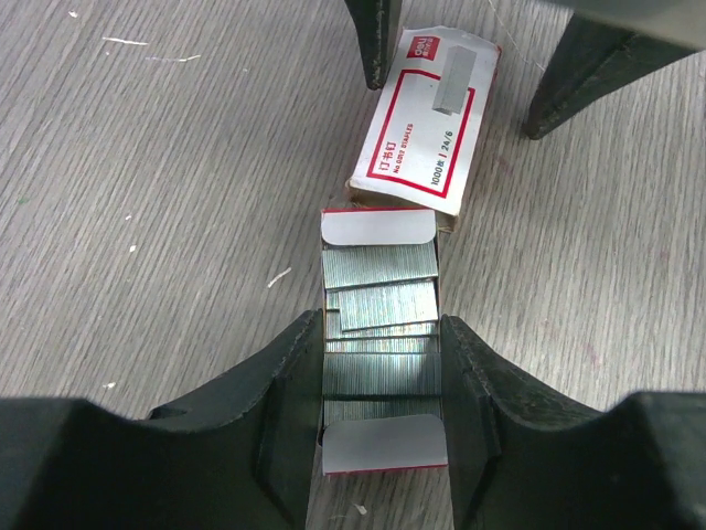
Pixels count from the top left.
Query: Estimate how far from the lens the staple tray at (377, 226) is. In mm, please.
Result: Its depth is about 143 millimetres.
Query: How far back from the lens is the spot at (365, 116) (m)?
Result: Close to 0.178 metres.
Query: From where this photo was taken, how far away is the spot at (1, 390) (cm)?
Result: It's roughly 15.4 centimetres from the lens.
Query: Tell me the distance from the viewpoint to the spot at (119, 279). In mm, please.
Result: Approximately 163 millimetres.
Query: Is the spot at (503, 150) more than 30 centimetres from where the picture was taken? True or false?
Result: False.
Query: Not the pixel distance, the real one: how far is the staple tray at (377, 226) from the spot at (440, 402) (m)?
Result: Just about 0.055 metres.
